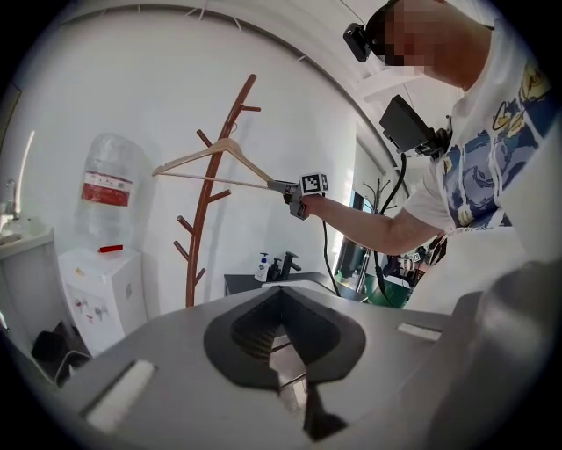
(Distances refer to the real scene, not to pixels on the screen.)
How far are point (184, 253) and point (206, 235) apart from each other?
25.7 cm

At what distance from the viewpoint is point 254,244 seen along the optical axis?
2.601ft

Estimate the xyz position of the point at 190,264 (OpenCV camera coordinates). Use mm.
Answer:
(-309, 140, 391)

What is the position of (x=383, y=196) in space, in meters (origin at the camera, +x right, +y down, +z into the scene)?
(1.840, -0.479, 2.015)

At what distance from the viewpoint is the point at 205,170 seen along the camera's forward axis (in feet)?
1.987

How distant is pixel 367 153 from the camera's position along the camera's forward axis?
1.756 meters

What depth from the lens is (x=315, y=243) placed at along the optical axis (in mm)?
1058

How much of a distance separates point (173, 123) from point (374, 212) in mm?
1622

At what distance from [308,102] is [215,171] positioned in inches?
42.06

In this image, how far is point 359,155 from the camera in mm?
1633

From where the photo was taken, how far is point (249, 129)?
27.13 inches

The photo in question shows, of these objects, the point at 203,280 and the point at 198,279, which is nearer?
the point at 198,279

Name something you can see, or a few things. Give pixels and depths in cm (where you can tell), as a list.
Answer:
- rack [200,209]: 38.9 cm
- hanger [228,144]

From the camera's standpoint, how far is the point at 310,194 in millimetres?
412

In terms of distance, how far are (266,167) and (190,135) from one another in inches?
18.13

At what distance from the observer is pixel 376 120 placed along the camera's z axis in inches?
52.02

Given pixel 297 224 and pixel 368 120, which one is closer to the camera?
pixel 297 224

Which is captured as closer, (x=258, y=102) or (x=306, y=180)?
(x=306, y=180)
